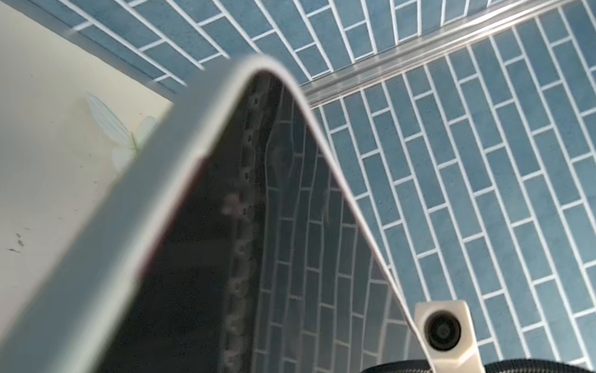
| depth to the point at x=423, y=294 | 58.7 centimeters |
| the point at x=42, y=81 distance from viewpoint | 37.8 centimeters |
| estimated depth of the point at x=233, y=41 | 53.1 centimeters |
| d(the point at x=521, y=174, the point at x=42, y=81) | 61.4 centimeters |
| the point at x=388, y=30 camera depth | 59.1 centimeters |
